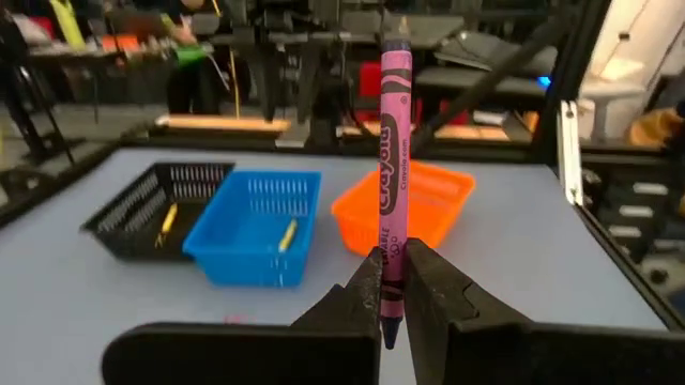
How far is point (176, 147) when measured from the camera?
614 millimetres

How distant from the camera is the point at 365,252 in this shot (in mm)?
373

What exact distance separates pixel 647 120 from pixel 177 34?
230.4 cm

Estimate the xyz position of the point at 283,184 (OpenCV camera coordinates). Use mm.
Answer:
(-78, -14, 435)

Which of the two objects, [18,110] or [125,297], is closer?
[125,297]

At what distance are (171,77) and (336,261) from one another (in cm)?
214.0

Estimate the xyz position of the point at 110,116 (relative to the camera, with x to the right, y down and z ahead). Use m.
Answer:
(-2.158, -0.733, 3.155)

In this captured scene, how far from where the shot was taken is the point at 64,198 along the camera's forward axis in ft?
1.569

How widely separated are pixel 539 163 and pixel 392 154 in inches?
21.95

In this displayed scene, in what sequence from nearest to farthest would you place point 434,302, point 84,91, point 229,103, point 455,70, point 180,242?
point 434,302
point 180,242
point 455,70
point 229,103
point 84,91

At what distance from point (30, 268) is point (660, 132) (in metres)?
1.542

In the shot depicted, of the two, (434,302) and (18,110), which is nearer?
(434,302)

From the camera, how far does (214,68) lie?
2057mm

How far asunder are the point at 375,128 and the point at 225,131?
292mm

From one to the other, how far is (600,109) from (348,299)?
4.992ft

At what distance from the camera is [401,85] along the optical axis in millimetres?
92

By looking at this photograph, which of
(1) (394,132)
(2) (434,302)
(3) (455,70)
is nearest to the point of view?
(2) (434,302)

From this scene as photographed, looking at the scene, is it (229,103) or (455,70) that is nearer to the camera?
(455,70)

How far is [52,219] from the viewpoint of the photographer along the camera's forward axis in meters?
0.437

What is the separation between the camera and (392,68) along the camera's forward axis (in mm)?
92

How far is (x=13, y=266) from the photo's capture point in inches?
14.41

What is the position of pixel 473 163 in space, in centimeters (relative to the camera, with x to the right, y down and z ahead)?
(21.1, -5.4, 56.9)

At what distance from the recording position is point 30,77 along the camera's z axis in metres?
1.826
